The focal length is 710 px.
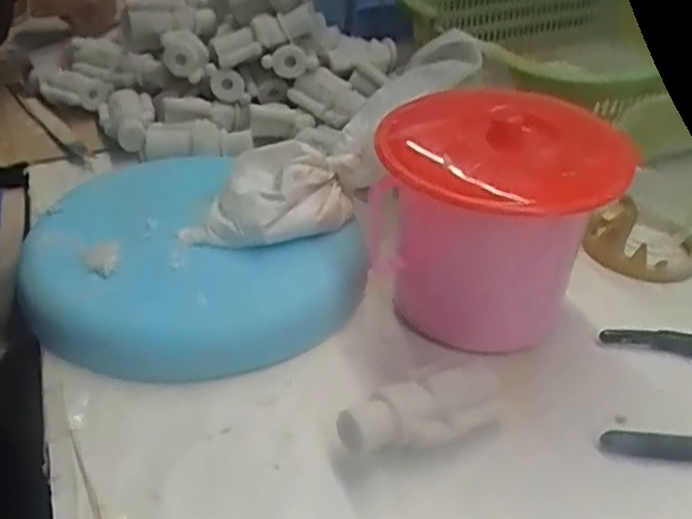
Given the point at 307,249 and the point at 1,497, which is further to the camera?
the point at 1,497

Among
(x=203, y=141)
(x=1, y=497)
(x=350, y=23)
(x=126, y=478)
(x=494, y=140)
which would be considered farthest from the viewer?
(x=1, y=497)

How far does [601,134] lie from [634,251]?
127mm

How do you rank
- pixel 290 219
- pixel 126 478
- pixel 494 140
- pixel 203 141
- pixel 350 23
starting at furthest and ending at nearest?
pixel 350 23 > pixel 203 141 > pixel 290 219 > pixel 494 140 > pixel 126 478

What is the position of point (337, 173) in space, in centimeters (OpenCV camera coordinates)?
(-0.5, -4.9, 40.0)

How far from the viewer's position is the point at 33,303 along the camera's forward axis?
13.56 inches

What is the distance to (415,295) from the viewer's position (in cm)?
35.5

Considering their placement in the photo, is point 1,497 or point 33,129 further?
point 1,497

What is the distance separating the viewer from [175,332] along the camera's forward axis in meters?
0.337

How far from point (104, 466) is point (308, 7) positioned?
1.177 ft

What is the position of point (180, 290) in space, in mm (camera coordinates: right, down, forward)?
(-81, 15, 346)

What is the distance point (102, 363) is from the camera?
33.0cm

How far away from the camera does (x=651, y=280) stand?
410 mm

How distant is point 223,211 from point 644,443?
23.4 centimetres

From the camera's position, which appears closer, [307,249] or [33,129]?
[307,249]

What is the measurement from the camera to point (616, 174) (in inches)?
11.93

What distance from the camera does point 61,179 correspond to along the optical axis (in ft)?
1.584

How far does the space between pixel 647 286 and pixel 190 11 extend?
403 millimetres

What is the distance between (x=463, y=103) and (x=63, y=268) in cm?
21.7

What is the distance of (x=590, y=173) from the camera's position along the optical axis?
0.986ft

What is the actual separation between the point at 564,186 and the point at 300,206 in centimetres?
14.2

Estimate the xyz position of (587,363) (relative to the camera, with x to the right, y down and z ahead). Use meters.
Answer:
(0.121, 0.052, 0.354)

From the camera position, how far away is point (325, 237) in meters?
0.384
